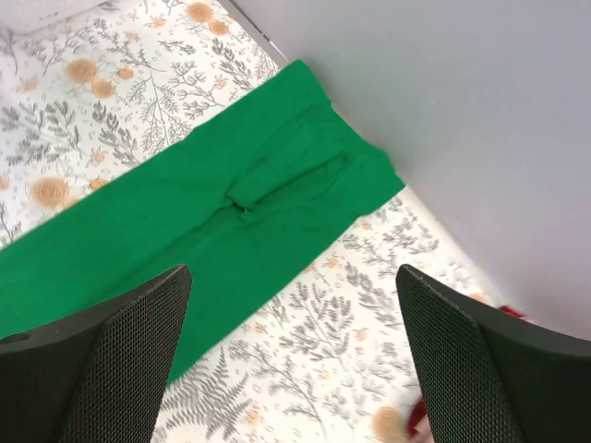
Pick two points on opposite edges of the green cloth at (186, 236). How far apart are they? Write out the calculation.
Real size ≈ 23.7 cm
Endpoints: (141, 165), (241, 321)
Apparent size = √((241 − 141)² + (321 − 165)²) = 185 px
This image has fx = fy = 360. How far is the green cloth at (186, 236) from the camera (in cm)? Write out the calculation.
Depth = focal length × real size ÷ apparent size = 360 × 23.7 ÷ 185 = 46.1 cm
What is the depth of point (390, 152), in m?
0.541
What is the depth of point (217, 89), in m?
0.530
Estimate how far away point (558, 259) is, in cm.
43.5
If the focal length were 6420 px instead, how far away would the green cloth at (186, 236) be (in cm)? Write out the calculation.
Depth = focal length × real size ÷ apparent size = 6420 × 23.7 ÷ 185 = 822.5 cm
